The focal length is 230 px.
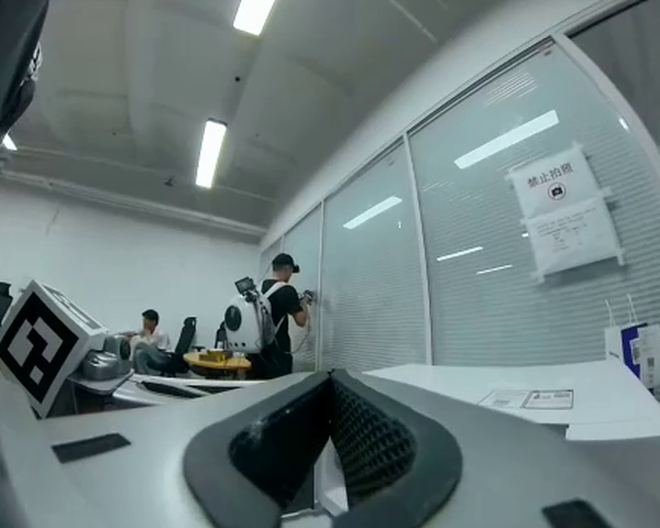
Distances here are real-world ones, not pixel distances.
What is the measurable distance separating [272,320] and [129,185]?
3.43 meters

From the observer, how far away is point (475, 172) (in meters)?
0.93

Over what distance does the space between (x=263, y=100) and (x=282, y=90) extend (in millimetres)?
284

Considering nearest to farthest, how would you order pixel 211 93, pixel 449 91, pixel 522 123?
pixel 522 123 → pixel 449 91 → pixel 211 93

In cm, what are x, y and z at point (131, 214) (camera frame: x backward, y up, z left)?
(-288.1, 74.4, 308.0)

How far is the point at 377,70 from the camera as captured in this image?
5.924 ft

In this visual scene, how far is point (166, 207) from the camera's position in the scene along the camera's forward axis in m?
2.92

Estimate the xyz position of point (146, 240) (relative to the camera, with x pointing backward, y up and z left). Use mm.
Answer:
(-2962, 342, 2793)

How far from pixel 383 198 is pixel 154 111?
3183 millimetres

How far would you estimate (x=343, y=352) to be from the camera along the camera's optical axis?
1.55 metres

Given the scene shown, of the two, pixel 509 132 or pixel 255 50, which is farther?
pixel 255 50

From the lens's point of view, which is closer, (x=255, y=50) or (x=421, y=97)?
(x=421, y=97)

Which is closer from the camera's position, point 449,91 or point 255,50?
point 449,91

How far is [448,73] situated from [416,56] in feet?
1.63

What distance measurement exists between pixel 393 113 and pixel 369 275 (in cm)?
124.3

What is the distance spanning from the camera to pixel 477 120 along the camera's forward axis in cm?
94.0

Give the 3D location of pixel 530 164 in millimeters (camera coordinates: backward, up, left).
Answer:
(-716, 403, -821)

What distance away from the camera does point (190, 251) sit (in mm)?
3315

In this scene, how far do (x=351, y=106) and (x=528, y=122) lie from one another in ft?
6.01

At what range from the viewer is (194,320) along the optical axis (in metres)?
3.01

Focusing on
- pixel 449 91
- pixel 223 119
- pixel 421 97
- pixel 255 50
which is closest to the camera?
pixel 449 91

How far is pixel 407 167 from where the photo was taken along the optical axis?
133.2 centimetres

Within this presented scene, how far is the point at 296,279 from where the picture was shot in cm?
240.6
